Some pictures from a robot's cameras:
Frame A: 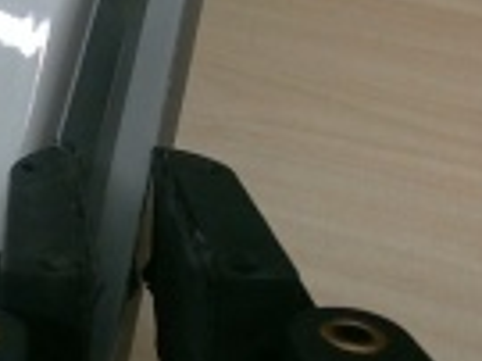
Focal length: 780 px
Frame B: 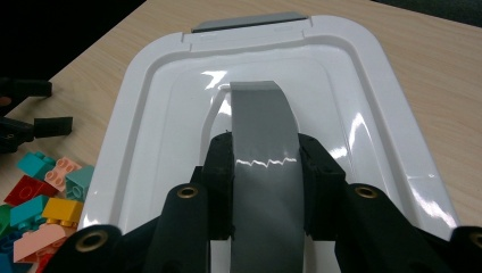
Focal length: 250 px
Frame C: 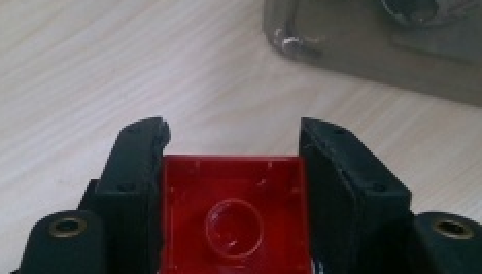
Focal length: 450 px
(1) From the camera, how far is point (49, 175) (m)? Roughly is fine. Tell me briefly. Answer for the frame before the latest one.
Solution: 0.27 m.
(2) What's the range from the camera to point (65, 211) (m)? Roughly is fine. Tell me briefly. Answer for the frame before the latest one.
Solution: It's about 0.24 m away.
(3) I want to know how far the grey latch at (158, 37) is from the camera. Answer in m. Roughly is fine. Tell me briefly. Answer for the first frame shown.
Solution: Approximately 0.13 m.
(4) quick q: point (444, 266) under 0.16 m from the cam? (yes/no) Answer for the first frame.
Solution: No
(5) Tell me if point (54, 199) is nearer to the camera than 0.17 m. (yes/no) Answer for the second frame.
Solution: No
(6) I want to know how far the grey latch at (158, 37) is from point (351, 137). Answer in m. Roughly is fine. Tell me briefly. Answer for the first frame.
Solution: About 0.14 m apart.
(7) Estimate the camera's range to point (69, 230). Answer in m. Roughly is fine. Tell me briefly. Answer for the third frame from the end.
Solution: That's 0.08 m.
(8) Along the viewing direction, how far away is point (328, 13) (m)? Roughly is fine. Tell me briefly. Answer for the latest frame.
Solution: I'd say 0.28 m.
